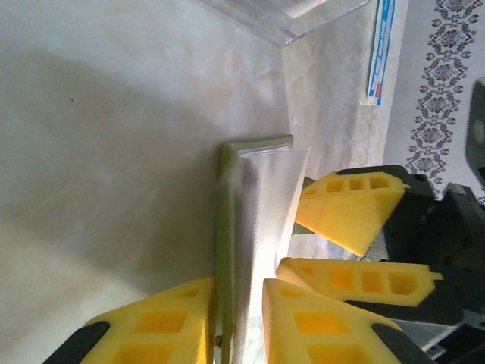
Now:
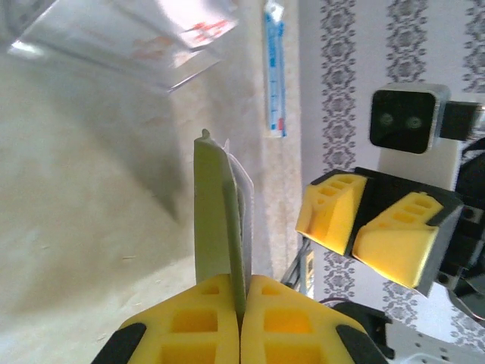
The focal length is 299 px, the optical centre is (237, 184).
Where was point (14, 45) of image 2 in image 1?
out of view
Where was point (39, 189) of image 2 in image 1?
[164, 142]
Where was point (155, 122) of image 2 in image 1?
[271, 76]
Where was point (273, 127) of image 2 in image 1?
[371, 93]
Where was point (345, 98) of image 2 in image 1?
[454, 66]
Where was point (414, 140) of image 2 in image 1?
out of view
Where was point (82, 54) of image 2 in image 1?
out of view
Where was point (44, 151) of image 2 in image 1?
[171, 99]
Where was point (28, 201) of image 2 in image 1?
[153, 154]
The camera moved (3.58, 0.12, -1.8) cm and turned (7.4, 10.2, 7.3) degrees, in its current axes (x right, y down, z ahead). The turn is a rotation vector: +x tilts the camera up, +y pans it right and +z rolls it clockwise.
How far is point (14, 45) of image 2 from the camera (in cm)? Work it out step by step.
Same point in image 1: out of view, so can't triangulate
Depth by eye ≈ 11.5 cm
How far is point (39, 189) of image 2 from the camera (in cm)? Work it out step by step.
Same point in image 1: (164, 142)
Lens distortion: small
Without the rotation = (164, 142) rotated by (-7.4, -10.2, -7.3) degrees = (103, 193)
Disparity in x = 103 - 39 = 64 px
Pixels from centre = 103 - 237 = -134 px
Depth = (focal length · move right - pixels from centre · move ahead) / disparity = (299 · 3.58 - (-134) · (-1.8)) / 64 = (1070.42 - 241.2) / 64 = 829.22 / 64 = 13.0 cm
